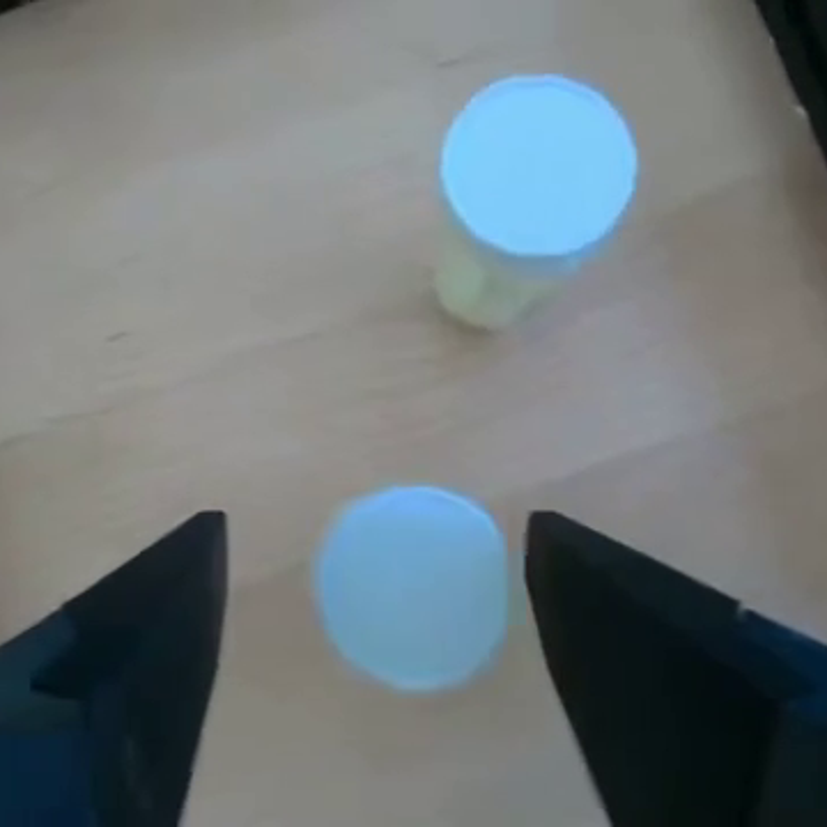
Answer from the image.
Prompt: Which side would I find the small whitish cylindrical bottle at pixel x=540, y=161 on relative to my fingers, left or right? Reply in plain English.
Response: To bring the tool in line with the small whitish cylindrical bottle at pixel x=540, y=161, nudge it right.

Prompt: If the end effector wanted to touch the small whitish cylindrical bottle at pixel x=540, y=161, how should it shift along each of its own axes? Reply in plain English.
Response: In the end effector's own frame, reaching the small whitish cylindrical bottle at pixel x=540, y=161 takes a move of 19 mm right, 51 mm up and 10 mm forward.

